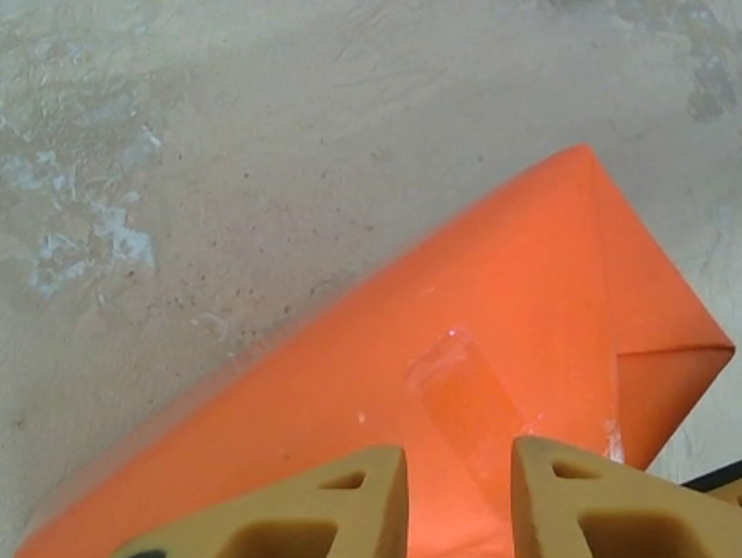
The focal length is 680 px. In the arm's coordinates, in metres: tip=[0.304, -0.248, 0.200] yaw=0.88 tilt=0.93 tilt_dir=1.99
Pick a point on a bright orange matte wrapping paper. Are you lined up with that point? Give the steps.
Bright orange matte wrapping paper: pixel (542, 318)
Where the gripper would land if lowered vertically: (194, 466)
Offset right in the picture ≈ 0.041 m
Offset up in the picture ≈ 0.032 m
Picture right, in the arm's axes = (cos(yaw), sin(yaw)) = (cos(0.88), sin(0.88)) = (0.637, 0.771)
Picture up, in the arm's axes = (-sin(yaw), cos(yaw)) = (-0.771, 0.637)
Move = offset right · picture right + offset up · picture up = 0.041 · (0.637, 0.771) + 0.032 · (-0.771, 0.637) = (0.001, 0.052) m
New position = tip + move = (0.304, -0.248) + (0.001, 0.052) = (0.305, -0.196) m
Length of the move = √(0.001² + 0.052²) = 0.052 m
Lined up (within 0.02 m)? 0.052 ≥ 0.02, so no
